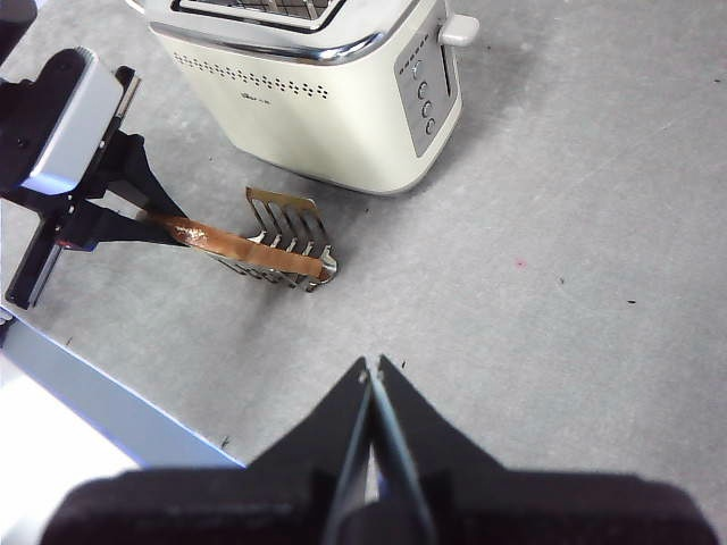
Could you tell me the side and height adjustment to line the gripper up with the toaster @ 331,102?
left 1.3 inches and up 2.0 inches
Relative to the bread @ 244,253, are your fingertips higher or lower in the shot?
lower
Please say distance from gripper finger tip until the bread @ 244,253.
10.6 inches
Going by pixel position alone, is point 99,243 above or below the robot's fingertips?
above
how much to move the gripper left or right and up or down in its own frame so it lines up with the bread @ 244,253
left 3.7 inches and down 2.0 inches
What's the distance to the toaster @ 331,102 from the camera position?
15.3 inches
